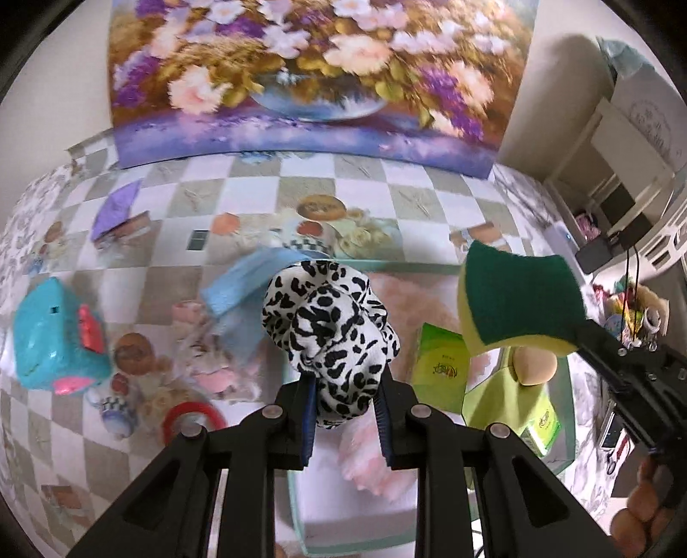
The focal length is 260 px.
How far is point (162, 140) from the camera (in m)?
0.26
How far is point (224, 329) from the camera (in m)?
0.16
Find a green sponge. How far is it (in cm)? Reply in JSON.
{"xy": [514, 301], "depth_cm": 13.5}
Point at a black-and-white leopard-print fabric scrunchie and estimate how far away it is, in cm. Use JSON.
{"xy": [323, 312], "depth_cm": 9.4}
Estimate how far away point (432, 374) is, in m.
0.18
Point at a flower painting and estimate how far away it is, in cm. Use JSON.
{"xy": [406, 80], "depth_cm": 24.2}
